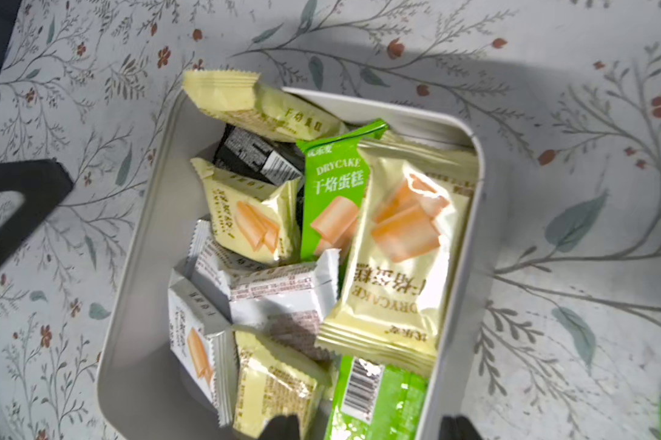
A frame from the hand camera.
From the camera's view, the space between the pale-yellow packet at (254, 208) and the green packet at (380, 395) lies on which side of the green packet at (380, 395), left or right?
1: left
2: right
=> 1
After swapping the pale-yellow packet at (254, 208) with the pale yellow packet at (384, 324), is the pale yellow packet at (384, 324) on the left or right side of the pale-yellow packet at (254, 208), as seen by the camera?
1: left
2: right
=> 1
